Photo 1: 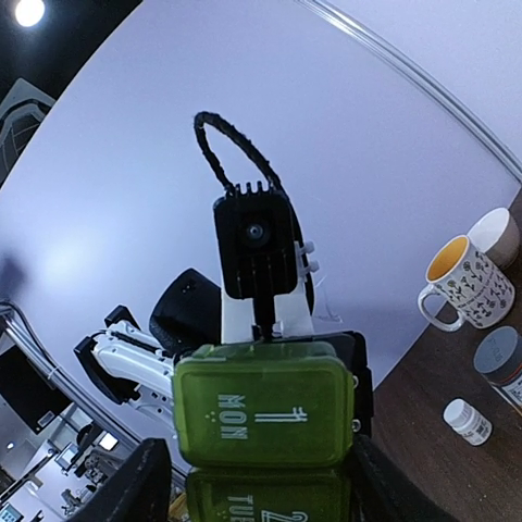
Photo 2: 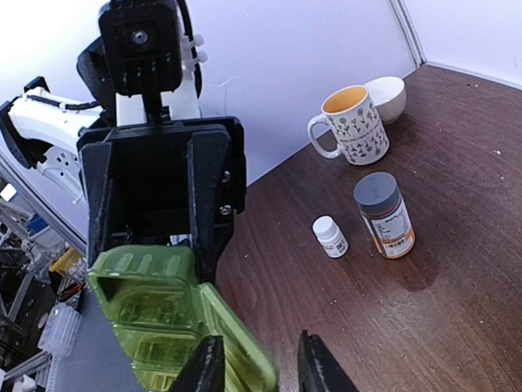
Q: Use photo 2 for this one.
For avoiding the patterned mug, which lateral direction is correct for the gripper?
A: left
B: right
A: A
